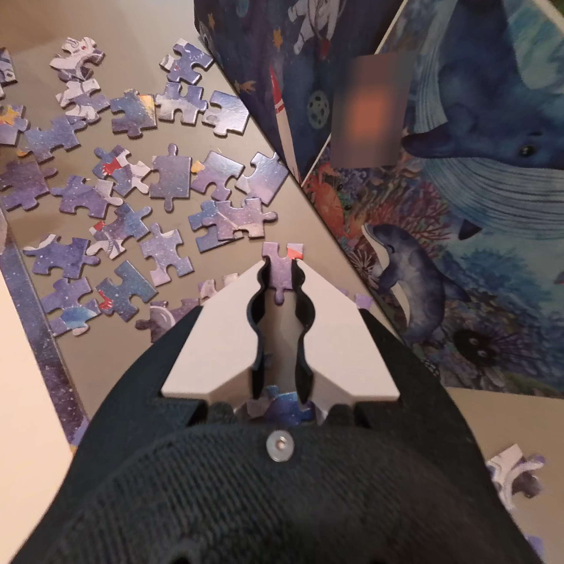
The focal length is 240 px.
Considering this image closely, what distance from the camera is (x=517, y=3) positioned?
62 mm

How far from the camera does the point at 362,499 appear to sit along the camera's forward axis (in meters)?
0.04

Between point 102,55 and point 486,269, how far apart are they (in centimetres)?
28.4

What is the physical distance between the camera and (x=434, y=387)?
6.5cm

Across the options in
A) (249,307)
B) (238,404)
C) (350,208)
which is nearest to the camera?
(238,404)

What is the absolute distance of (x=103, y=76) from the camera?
0.18 meters

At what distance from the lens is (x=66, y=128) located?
169mm

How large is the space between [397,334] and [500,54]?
0.430 feet

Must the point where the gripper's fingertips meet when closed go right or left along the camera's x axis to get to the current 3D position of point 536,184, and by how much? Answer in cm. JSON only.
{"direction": "right", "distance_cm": 7.9}

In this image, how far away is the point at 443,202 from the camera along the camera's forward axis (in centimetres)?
9.7

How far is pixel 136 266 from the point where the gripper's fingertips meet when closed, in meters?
0.10

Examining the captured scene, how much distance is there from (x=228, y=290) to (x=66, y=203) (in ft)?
0.48

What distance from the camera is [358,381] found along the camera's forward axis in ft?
0.22

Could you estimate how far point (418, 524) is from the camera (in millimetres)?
40

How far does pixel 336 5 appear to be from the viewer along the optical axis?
96 mm

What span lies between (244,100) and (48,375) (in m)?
0.22

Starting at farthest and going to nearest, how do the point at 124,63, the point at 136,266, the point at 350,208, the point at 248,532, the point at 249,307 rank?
the point at 124,63, the point at 136,266, the point at 350,208, the point at 249,307, the point at 248,532

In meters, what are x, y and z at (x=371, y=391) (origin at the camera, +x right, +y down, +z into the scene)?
(0.024, 0.030, 0.064)

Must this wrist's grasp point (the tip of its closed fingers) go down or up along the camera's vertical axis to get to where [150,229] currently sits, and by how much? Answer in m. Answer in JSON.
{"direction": "up", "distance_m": 0.021}

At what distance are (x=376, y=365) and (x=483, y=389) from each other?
0.295 feet

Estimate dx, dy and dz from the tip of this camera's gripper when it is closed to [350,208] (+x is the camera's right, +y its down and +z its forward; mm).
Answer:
(40, -28, -17)

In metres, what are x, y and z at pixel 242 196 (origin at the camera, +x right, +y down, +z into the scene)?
(-0.027, -0.060, 0.165)

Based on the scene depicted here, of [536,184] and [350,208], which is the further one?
[350,208]

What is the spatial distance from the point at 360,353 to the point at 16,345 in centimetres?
20.5

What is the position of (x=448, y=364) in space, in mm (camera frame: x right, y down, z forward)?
(90, 44, 127)

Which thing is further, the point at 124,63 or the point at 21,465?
the point at 124,63
